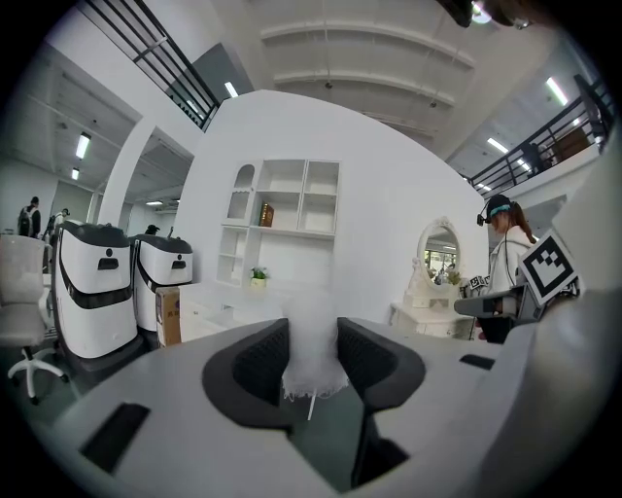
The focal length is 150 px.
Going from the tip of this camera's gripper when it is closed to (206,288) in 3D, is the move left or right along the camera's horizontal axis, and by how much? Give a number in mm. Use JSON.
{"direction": "left", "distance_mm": 768}

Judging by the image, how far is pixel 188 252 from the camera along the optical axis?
1.22 m

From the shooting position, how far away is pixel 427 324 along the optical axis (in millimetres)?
741

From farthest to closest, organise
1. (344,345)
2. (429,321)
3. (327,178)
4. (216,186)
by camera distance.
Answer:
1. (216,186)
2. (327,178)
3. (429,321)
4. (344,345)

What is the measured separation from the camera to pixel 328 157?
136.1 centimetres

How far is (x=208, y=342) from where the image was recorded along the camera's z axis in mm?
65

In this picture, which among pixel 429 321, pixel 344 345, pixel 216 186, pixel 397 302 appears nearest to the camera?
pixel 344 345

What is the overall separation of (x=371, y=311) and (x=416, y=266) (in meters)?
0.58

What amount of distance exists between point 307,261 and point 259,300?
1.829ft

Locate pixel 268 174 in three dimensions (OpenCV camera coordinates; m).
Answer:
(-0.426, -0.735, 1.322)

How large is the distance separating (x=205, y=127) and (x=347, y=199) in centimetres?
260.6

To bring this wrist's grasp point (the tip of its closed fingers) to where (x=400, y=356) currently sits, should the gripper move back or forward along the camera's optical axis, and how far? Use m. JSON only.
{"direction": "back", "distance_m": 0.056}

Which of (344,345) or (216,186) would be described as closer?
(344,345)

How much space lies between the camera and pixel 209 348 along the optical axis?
2.37 inches

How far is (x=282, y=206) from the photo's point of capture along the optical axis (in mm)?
1367

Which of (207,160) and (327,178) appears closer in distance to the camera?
(327,178)

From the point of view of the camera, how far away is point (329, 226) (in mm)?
1296

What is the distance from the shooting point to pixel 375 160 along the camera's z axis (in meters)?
1.31

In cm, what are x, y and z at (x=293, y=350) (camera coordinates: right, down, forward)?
(-1.5, 7.9, 10.1)

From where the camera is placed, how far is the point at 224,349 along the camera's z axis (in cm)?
6.1

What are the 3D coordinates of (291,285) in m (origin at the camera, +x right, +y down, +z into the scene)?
(-0.189, 0.326, 1.290)

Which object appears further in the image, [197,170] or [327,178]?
[197,170]

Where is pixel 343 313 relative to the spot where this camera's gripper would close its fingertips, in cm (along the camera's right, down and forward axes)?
(27.1, 52.0, 112.0)

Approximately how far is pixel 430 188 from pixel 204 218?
253.0 centimetres

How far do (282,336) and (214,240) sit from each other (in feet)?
5.64

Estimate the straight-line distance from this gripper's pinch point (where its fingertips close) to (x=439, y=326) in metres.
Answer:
1.13

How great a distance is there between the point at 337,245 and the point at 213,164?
186.6 centimetres
